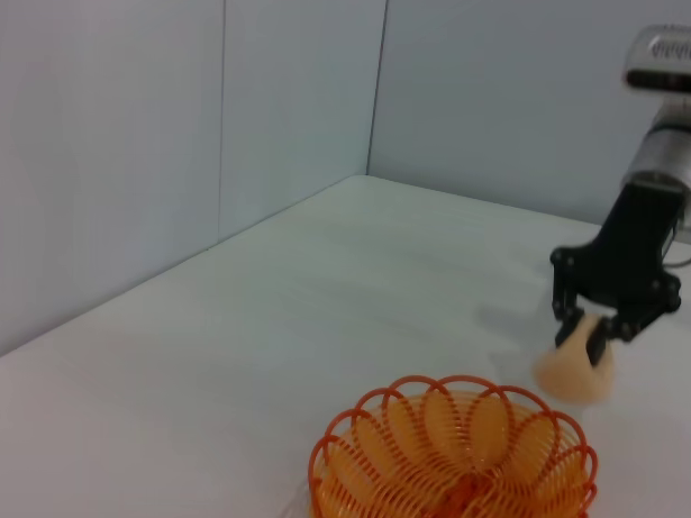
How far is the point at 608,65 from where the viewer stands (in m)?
0.774

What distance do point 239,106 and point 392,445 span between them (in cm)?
36.0

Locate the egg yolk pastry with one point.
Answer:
(573,373)

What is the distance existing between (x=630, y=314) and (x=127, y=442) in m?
0.317

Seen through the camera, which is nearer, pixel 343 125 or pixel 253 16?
pixel 253 16

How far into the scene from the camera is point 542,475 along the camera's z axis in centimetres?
37.4

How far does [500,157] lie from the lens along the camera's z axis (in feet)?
2.806

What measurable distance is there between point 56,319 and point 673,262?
24.59 inches

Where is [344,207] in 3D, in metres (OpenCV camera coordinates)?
(-0.001, -0.061, 0.799)

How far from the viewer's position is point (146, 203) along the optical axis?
53.9 cm

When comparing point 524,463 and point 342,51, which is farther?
point 342,51

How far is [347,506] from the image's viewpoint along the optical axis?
0.342 m

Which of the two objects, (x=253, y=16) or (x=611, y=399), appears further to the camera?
(x=253, y=16)

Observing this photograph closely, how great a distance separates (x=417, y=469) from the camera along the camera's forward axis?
37.5cm

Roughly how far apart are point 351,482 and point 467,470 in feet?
0.227

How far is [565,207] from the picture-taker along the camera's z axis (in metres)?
0.847

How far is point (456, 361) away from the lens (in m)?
0.506

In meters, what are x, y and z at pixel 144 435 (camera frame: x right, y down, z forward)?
(-0.115, 0.101, 0.391)
